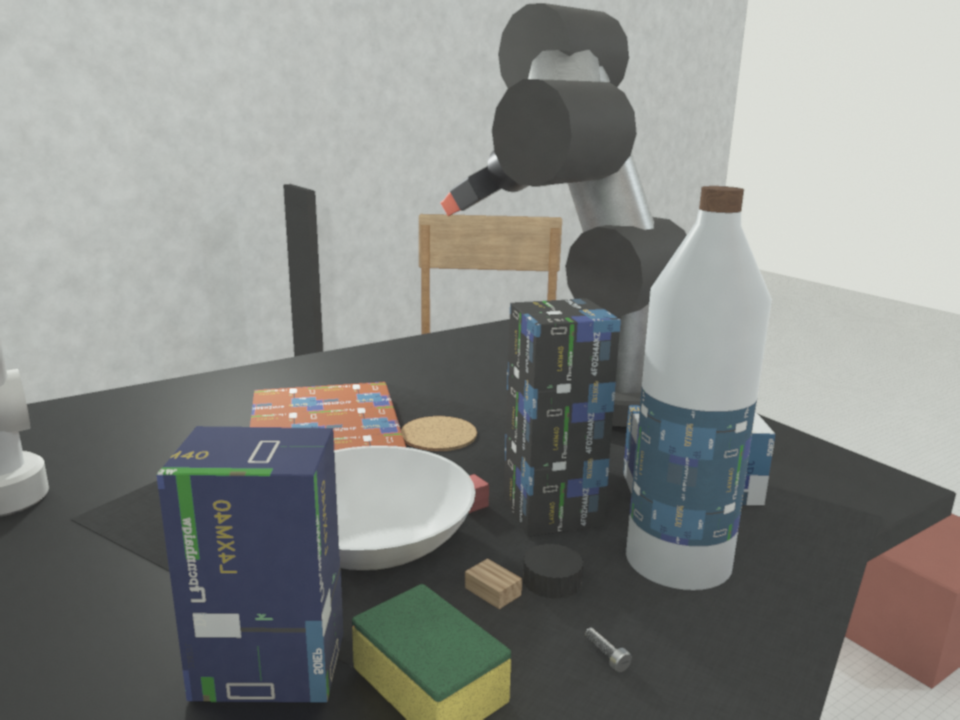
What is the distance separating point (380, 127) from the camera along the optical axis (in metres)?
3.28

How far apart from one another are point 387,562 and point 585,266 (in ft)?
1.45

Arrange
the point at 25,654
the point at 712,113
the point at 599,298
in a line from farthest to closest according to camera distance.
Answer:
1. the point at 712,113
2. the point at 599,298
3. the point at 25,654

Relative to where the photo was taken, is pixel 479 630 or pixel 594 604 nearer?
pixel 479 630

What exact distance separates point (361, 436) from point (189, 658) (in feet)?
1.20

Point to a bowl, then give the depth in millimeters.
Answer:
(396, 504), 721 millimeters

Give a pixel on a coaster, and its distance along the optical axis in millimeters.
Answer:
(438, 433), 880 millimeters

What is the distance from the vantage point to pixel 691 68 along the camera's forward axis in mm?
4685

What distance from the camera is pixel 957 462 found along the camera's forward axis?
268.9 cm

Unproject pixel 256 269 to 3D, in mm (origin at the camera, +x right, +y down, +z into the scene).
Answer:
(-886, -359, 3052)

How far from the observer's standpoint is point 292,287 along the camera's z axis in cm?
283.8

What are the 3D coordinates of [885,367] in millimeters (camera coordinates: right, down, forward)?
(1911, 35, 3631)

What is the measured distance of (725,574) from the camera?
626 mm

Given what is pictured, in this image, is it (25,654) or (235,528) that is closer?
(235,528)

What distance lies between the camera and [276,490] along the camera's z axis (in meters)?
0.45

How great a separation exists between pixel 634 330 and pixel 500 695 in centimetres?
51.0

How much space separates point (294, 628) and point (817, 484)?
1.836 ft

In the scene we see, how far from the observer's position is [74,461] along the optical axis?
0.81m

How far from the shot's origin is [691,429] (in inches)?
22.58
